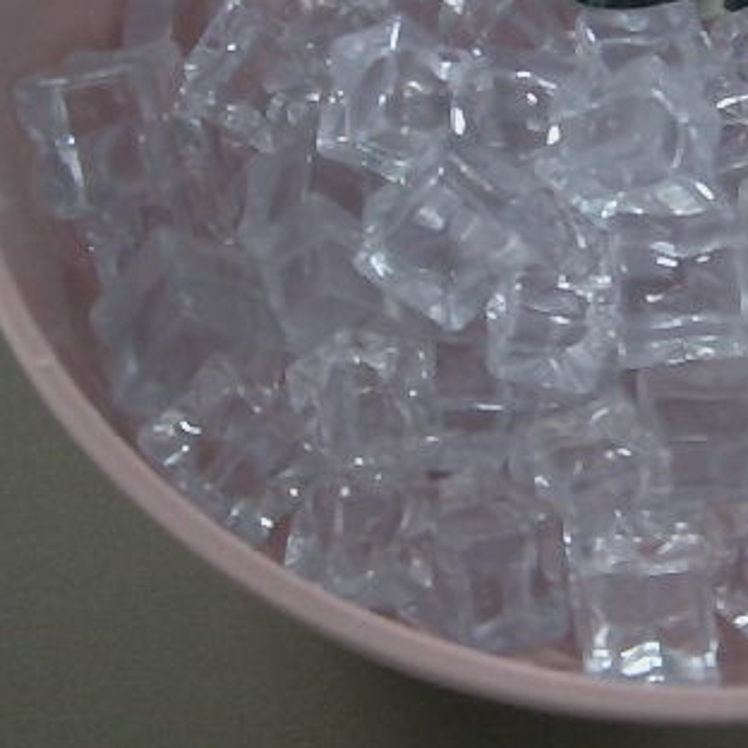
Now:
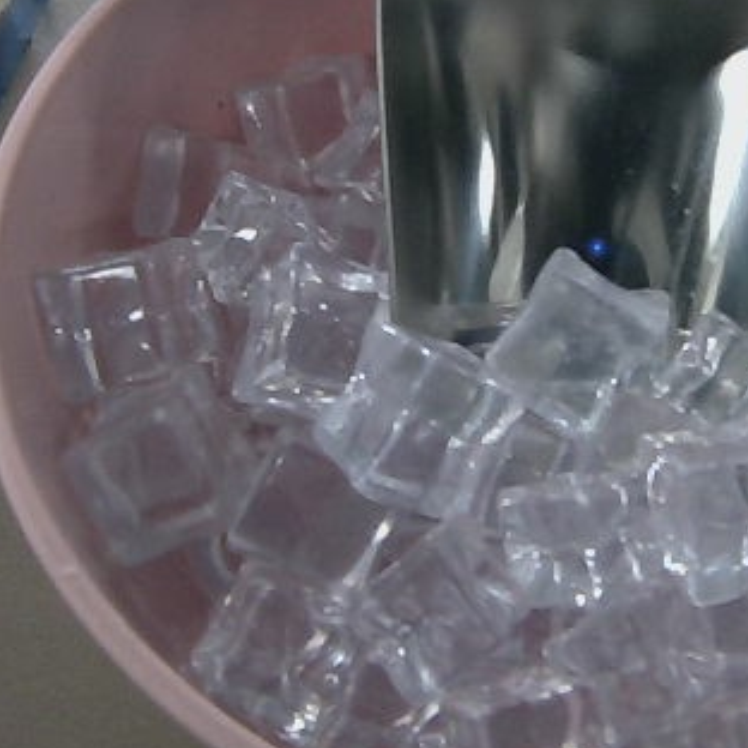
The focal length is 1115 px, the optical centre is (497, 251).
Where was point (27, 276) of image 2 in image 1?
[10, 94]
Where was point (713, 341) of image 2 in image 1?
moved
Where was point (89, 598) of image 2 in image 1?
[75, 408]
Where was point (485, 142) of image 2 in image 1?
moved
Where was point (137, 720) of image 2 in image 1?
[126, 578]
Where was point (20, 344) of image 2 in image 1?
[2, 160]
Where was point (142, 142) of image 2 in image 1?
out of view
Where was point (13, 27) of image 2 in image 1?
out of view
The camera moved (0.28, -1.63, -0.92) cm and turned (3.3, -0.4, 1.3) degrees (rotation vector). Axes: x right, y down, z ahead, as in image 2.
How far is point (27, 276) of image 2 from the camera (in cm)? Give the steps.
Match in image 1: (10, 94)
Lens distortion: small
Corrected for the turn = (10, 94) rotated by (-3.3, 0.4, -1.3) degrees = (20, 170)
Shift in y = 170 - 276 = -106 px
Pixels from centre = 170 - 251 = -81 px
Depth = (focal length * move down - pixels from centre * move ahead) / shift = (1115 * (-1.63) - (-81) * (-0.92)) / (-106) = (-1817.45 - 74.52) / (-106) = -1891.97 / (-106) = 17.8 cm
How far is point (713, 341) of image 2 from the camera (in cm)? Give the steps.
Match in image 1: it moved, so can't triangulate
Estimated depth ~ 19.9 cm
